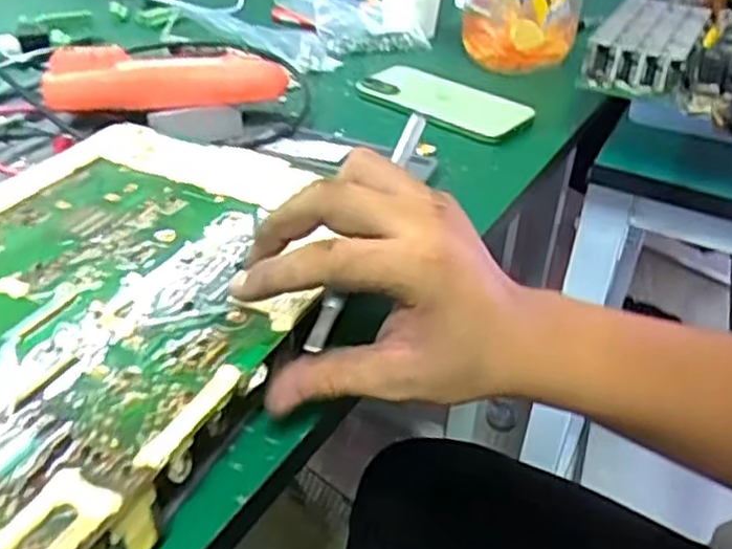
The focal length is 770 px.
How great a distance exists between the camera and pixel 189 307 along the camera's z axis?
0.347m

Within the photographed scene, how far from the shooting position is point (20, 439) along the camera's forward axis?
0.284m

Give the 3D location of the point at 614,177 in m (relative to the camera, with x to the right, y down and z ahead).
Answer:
(0.198, -0.077, 0.607)

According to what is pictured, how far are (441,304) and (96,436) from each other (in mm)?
139

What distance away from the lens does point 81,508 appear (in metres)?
0.259

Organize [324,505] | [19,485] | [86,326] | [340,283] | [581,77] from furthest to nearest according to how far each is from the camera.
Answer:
[324,505] → [581,77] → [86,326] → [340,283] → [19,485]

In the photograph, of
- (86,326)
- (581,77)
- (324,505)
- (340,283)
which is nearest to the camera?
(340,283)

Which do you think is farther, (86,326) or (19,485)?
(86,326)

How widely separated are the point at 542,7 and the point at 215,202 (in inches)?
16.13

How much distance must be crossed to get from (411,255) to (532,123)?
14.75 inches

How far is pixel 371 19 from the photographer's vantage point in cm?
78.6

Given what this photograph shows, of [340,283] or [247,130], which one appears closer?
[340,283]

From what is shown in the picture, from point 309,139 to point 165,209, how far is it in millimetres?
187

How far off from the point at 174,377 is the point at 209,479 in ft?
0.155

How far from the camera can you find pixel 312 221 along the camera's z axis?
0.319 meters

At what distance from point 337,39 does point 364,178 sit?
0.477m

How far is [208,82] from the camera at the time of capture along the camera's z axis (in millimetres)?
562

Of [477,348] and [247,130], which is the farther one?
[247,130]

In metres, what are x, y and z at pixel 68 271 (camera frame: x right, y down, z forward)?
(-0.142, -0.001, 0.370)

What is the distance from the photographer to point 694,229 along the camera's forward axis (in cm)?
60.3

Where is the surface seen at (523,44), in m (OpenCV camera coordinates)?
(0.144, -0.210, 0.697)

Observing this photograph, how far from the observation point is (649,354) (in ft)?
1.177

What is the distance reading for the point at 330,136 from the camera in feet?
1.953
